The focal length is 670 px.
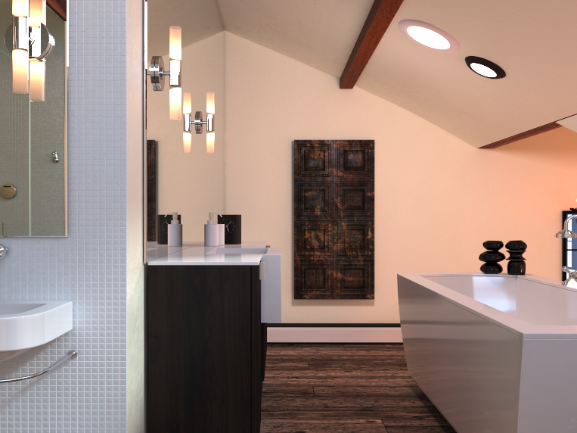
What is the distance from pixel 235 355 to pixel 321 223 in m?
3.21

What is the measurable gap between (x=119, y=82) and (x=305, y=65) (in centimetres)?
365

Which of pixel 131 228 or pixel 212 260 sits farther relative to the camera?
pixel 212 260

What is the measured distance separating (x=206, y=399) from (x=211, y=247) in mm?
1160

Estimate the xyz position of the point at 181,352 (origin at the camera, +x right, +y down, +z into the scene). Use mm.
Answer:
(-356, 450, 2210)

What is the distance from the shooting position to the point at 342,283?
5.38 meters

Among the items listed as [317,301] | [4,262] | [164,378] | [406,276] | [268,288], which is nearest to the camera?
[4,262]

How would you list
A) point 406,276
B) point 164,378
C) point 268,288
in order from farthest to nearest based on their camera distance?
1. point 406,276
2. point 268,288
3. point 164,378

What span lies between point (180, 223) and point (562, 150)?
3.73m

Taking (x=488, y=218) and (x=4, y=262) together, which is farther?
(x=488, y=218)

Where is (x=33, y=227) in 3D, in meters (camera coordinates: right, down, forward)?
(-0.74, 0.03, 1.93)

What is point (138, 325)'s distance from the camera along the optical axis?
212 cm

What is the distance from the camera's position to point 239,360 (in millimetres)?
2213

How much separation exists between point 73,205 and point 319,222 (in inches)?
139

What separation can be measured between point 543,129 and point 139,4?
300 cm

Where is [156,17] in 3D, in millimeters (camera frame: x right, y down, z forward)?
(-470, -709, 2392)

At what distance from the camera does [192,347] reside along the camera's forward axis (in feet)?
7.25

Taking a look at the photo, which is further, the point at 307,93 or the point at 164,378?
the point at 307,93

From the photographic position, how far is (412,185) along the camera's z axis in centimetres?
544

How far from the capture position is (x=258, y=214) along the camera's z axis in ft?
17.8

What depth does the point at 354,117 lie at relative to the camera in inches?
214

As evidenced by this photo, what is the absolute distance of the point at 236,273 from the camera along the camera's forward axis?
2.20 m

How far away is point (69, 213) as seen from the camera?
1.95 meters
